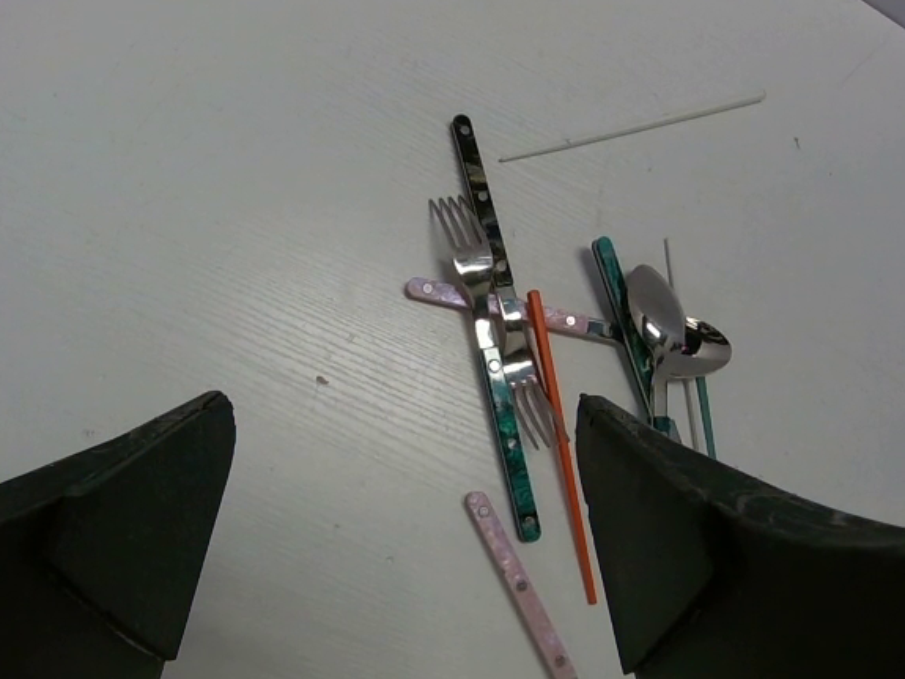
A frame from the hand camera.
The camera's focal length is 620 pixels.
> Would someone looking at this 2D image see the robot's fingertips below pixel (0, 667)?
no
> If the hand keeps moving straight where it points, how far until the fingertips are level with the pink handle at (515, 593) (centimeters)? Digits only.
2.6
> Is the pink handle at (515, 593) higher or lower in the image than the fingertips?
lower
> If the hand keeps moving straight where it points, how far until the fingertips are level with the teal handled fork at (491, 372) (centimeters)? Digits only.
13.0
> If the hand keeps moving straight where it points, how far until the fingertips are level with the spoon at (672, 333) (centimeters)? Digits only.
16.5
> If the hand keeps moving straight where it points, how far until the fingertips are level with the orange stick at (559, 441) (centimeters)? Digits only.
10.4
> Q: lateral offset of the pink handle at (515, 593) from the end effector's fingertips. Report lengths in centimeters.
right: 5.6
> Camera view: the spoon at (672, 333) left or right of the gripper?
right
